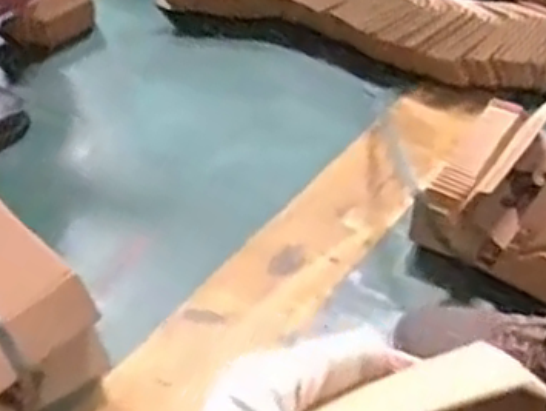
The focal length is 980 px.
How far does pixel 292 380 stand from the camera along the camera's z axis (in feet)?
1.113

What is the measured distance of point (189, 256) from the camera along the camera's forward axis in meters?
1.045

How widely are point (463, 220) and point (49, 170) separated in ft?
1.548

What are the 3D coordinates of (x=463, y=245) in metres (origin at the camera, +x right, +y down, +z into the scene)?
(0.190, 0.040, 0.972)

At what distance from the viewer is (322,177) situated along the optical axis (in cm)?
109.4

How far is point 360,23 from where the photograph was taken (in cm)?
121.6

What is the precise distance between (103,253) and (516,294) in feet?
1.423

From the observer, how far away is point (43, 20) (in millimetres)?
1216

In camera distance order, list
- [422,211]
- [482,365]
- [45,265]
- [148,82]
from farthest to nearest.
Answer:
[148,82] → [422,211] → [45,265] → [482,365]

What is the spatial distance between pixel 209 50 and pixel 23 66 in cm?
23.5

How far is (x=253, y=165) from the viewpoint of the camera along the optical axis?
112.1 centimetres

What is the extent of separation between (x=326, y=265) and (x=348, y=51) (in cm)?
35.6

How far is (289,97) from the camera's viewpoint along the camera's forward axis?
3.938ft

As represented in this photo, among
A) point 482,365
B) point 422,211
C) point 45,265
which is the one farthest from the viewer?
point 422,211

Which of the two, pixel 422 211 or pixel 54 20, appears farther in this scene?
pixel 54 20

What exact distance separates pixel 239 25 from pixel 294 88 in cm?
12.4

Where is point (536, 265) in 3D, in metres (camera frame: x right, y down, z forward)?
(0.264, 0.060, 0.977)

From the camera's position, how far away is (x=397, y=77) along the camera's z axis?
4.051 ft

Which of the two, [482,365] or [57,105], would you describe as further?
[57,105]

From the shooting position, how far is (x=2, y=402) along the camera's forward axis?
2.666 feet

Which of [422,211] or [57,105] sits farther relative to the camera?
[57,105]

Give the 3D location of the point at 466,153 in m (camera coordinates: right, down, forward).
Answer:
(0.210, -0.057, 1.056)

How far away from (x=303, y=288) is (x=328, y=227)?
3.65 inches
